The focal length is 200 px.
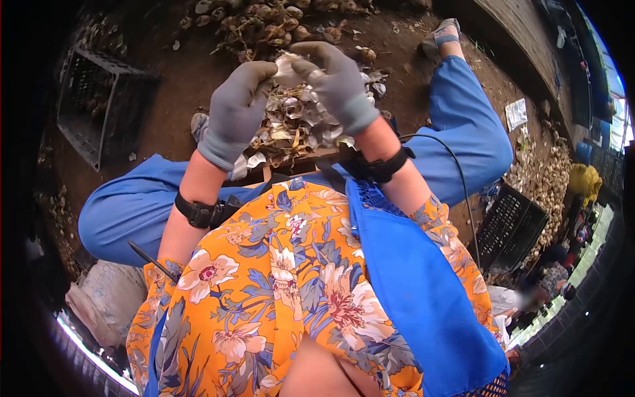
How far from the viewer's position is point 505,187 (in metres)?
0.777

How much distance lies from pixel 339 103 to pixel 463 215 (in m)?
0.925

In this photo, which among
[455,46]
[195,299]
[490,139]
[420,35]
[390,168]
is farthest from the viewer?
[420,35]

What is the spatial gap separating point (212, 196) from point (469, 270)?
0.337 metres

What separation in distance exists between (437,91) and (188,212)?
0.616m

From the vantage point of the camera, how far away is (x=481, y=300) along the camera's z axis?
0.146 meters

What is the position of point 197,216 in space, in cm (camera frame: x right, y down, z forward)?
(-17.7, 3.3, 23.1)

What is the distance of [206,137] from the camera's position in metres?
0.218

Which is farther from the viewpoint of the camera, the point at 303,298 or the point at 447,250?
the point at 447,250

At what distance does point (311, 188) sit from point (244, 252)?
0.402 ft

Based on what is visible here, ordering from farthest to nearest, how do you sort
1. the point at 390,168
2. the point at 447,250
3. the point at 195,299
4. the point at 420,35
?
the point at 420,35
the point at 390,168
the point at 447,250
the point at 195,299

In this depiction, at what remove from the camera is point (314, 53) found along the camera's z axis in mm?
223

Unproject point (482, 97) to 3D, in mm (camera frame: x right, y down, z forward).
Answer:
(355, -219, 332)

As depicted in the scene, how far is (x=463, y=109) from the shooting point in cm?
35.1

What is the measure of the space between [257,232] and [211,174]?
12.6 cm

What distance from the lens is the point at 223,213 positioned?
271mm

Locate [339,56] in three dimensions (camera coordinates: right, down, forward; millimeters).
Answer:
(13, -171, 215)

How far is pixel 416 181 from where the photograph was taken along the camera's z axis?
276 millimetres

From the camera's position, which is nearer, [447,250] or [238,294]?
[238,294]

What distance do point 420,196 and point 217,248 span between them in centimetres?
26.5

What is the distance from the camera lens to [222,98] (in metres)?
0.192

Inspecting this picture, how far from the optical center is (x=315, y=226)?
0.553ft

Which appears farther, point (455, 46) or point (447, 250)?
point (455, 46)
